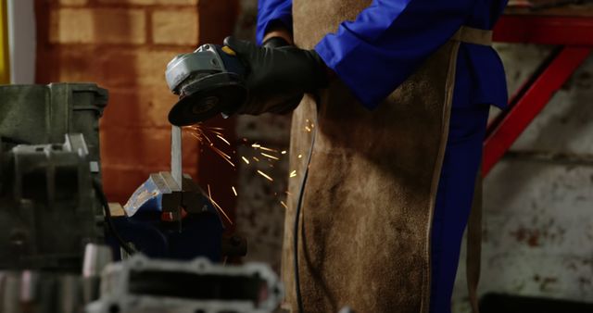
How wide is the black work glove located at x=277, y=76 from the gripper's point of view? Answer in a sentence. Side to side, the width of the black work glove located at x=277, y=76 is about 11 cm.
How wide is the angle grinder from the gripper's point of view? Answer in a sentence. Side to side, the width of the angle grinder is about 12 cm.
In the real world, how long is the grinder disc? Answer in a sentence. The actual length of the grinder disc is close to 12 cm.
